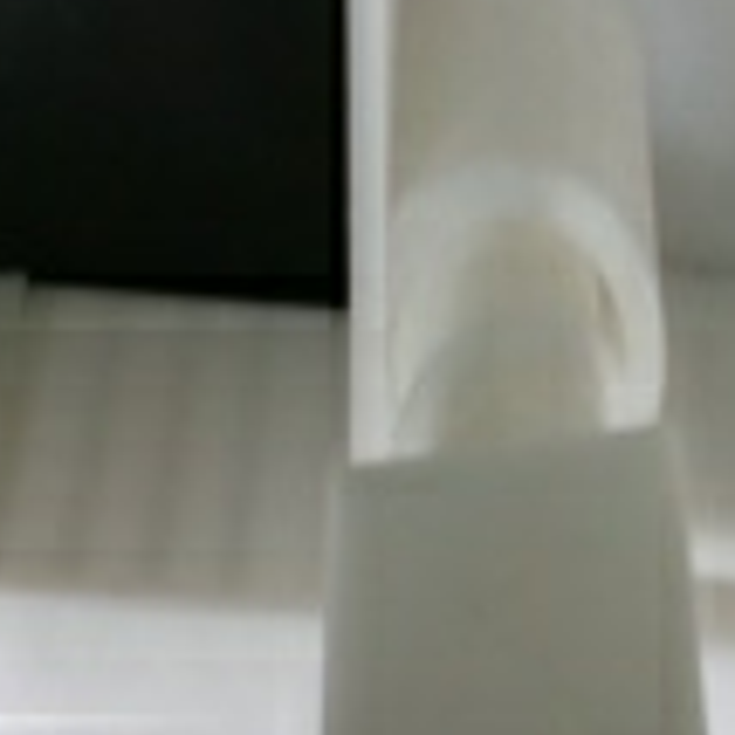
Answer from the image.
Prompt: Give me the range from the camera to the surface at column 78, row 44. Answer in a sentence.
Response: Looking through the camera, the surface at column 78, row 44 is about 13.5cm away.

Prompt: Give me the range from the camera to the surface at column 58, row 202. Answer in a sentence.
Response: Looking through the camera, the surface at column 58, row 202 is about 14.5cm away.

Prompt: Give me the range from the camera to the surface at column 182, row 656. Answer in a sentence.
Response: Looking through the camera, the surface at column 182, row 656 is about 13.1cm away.

